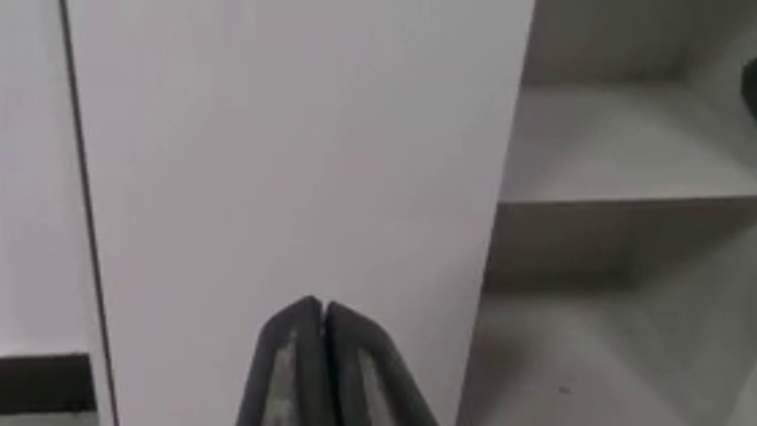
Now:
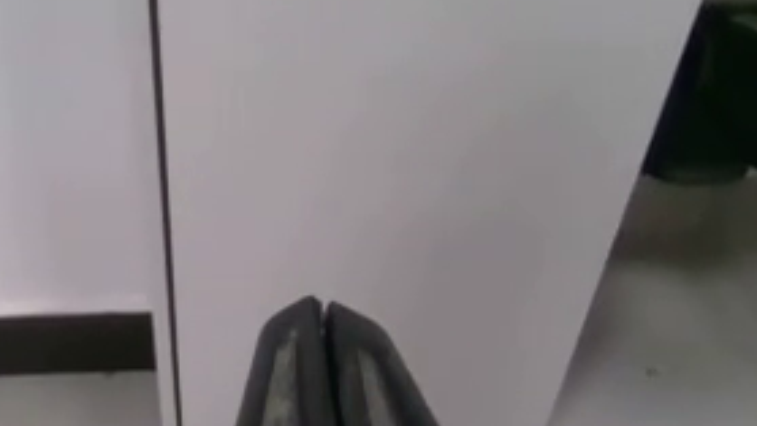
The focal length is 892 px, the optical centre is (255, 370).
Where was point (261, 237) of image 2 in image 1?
[166, 254]
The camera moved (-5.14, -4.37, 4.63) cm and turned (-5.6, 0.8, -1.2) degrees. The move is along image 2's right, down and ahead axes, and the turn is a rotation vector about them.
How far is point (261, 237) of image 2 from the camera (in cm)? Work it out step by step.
Same point in image 1: (166, 254)
Lens distortion: small
Corrected for the turn = (166, 254) rotated by (5.6, -0.8, 1.2) degrees = (155, 162)
Disparity in x = 155 − 261 = -106 px
Pixels from centre = 155 − 255 = -100 px
Depth = (focal length × move right − pixels from centre × move ahead) ÷ disparity = (892 × (-5.14) − (-100) × 4.63) ÷ (-106) = (-4584.88 − (-463)) ÷ (-106) = -4121.88 ÷ (-106) = 38.9 cm
